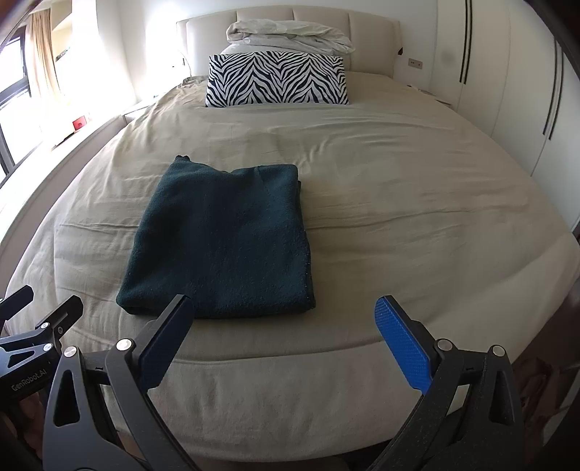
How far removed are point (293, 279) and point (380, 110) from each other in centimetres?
94.9

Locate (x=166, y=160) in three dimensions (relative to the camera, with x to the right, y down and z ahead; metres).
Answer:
(-0.339, -0.210, 0.561)

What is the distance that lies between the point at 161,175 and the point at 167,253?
337 mm

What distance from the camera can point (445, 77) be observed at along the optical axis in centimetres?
123.1

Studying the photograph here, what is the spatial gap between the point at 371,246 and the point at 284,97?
0.81m

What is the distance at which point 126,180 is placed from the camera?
19.59 inches

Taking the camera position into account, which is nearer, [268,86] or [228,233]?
[228,233]

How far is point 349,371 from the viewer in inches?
8.04

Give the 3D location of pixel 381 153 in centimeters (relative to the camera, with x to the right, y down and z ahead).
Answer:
(26.4, -21.9, 54.7)

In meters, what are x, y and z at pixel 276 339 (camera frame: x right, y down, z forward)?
(-0.009, 0.120, 0.236)

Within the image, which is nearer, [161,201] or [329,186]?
[161,201]

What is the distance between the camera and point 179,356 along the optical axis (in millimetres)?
215

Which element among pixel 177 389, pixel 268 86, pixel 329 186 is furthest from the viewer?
pixel 268 86

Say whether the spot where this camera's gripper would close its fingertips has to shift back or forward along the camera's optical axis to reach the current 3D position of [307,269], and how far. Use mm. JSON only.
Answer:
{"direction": "forward", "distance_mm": 123}

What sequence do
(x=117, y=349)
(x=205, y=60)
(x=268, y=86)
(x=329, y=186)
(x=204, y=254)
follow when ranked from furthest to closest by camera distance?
(x=205, y=60)
(x=268, y=86)
(x=329, y=186)
(x=204, y=254)
(x=117, y=349)

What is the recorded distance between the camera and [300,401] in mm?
185

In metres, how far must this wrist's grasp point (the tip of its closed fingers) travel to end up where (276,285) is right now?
0.11

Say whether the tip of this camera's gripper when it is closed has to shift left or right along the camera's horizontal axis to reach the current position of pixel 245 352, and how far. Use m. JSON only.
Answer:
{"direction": "left", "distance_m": 0.045}

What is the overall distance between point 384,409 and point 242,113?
3.149 feet

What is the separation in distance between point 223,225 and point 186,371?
0.20 meters

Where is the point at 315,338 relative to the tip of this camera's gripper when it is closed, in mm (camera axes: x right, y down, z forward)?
(34, 82, 105)

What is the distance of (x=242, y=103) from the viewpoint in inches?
33.17

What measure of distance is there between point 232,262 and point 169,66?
2.21 meters

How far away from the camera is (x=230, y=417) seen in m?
0.17

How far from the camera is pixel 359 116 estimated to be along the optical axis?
761mm

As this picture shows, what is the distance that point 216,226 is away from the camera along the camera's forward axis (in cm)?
29.7

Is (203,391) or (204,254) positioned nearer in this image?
(203,391)
